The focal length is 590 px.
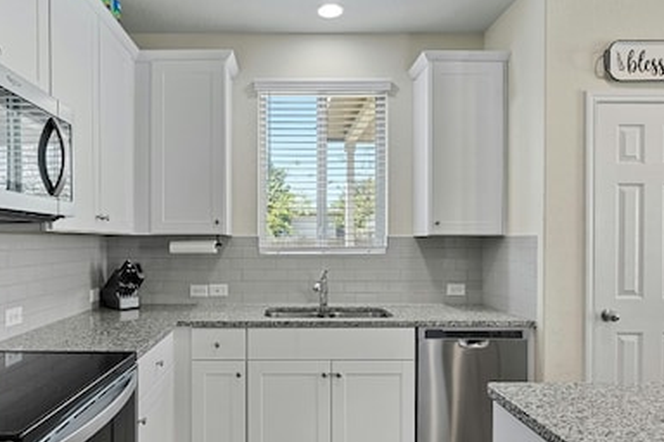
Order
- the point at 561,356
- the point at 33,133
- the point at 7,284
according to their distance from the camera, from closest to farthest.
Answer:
the point at 33,133 → the point at 7,284 → the point at 561,356

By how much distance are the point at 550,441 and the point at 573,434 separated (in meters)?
0.05

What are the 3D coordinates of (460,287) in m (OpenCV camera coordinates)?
(0.84, 0.44, 3.97)

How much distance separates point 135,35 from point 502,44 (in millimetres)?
2312

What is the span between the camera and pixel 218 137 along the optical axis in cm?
351

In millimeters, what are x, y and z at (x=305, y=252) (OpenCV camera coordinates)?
(-182, 211, 3881)

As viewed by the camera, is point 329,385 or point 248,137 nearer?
point 329,385

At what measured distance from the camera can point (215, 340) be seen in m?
3.12

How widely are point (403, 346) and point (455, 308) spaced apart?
2.28 ft

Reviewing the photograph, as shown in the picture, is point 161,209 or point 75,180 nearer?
point 75,180

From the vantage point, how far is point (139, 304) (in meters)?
3.63

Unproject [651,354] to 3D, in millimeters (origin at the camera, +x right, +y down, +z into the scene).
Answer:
(1614, 685, 3128)

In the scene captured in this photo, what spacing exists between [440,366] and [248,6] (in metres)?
2.30

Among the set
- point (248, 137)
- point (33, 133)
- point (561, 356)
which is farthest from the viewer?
point (248, 137)

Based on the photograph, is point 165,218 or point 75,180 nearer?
point 75,180

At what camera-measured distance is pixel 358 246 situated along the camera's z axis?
3944 mm

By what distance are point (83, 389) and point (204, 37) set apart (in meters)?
2.87

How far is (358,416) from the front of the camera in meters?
3.18

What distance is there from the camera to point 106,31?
289 cm

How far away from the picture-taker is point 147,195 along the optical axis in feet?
11.4

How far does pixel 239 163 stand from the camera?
388 centimetres

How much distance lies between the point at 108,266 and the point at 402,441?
83.2 inches

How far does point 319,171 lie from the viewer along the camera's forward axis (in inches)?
156
